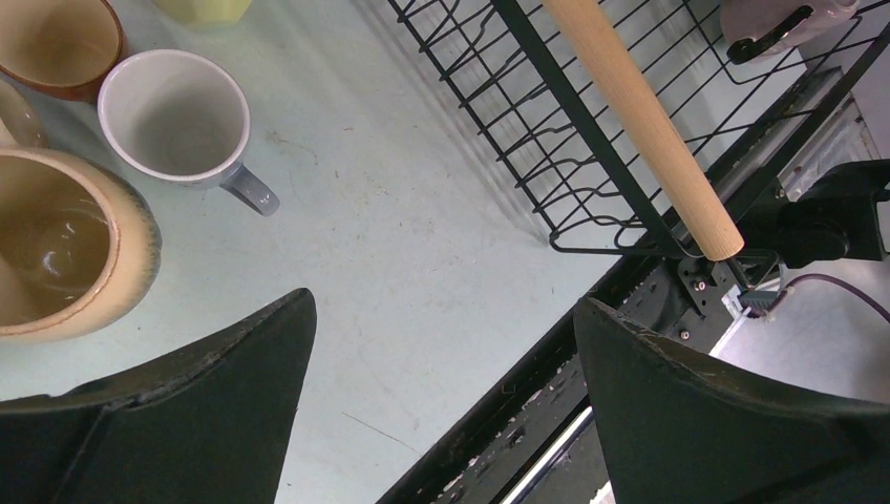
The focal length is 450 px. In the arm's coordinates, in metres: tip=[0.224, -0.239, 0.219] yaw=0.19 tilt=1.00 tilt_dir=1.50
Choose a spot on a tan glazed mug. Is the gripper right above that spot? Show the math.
Tan glazed mug: pixel (79, 228)
Spot straight below the gripper: (342, 295)
Gap right in the image ~ -0.166 m
Gap up in the image ~ 0.043 m
Image right, in the arm's axes = (cos(yaw), sin(yaw)) = (cos(0.19), sin(0.19)) = (0.982, 0.189)
Image up, in the arm's axes = (-sin(yaw), cos(yaw)) = (-0.189, 0.982)
Move = gap right * image right + gap up * image up = -0.166 * (0.982, 0.189) + 0.043 * (-0.189, 0.982) = (-0.171, 0.011) m
Goal = tip + move = (0.224, -0.239) + (-0.171, 0.011) = (0.053, -0.228) m
Length of the move = sqrt((-0.171)**2 + 0.011**2) = 0.171 m
Lined up (within 0.02 m)? 0.171 >= 0.02, so no
